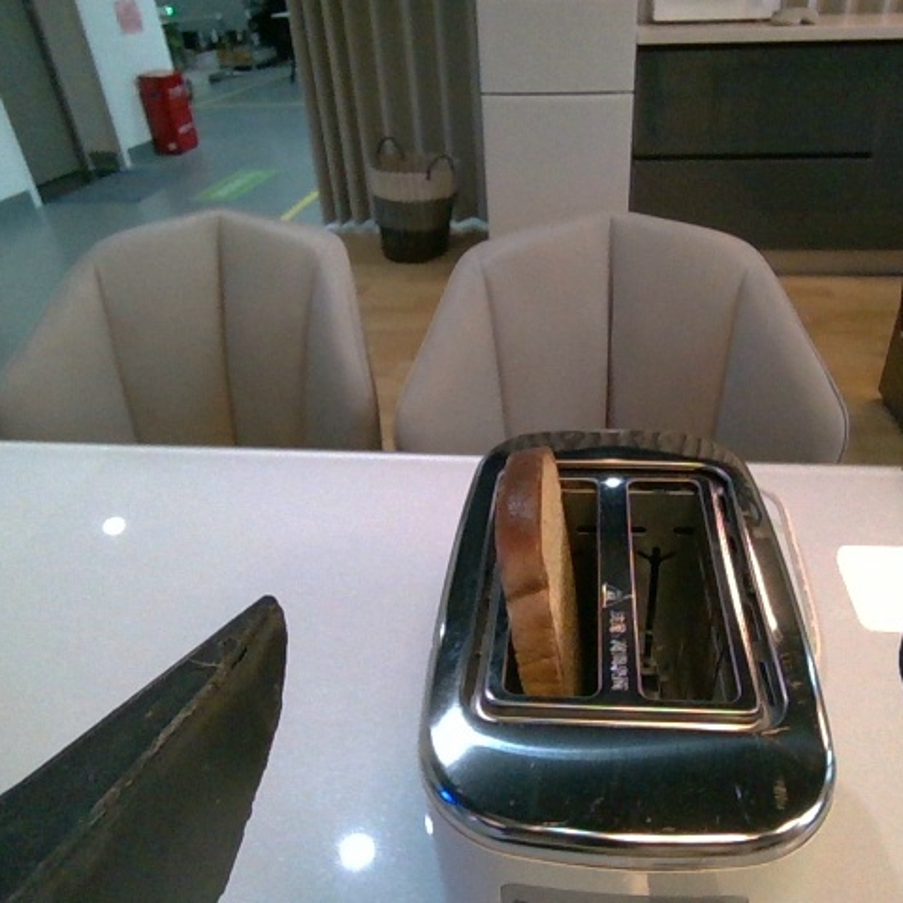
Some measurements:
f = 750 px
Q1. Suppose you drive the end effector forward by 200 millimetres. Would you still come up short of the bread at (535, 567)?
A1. no

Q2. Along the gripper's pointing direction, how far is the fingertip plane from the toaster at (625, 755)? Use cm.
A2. 9.3 centimetres

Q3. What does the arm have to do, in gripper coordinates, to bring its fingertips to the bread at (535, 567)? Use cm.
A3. left: 0.7 centimetres / down: 10.8 centimetres / forward: 15.0 centimetres

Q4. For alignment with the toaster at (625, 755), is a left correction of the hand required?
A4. no

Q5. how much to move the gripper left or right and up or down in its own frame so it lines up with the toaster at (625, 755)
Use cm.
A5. right: 2.4 centimetres / down: 14.3 centimetres

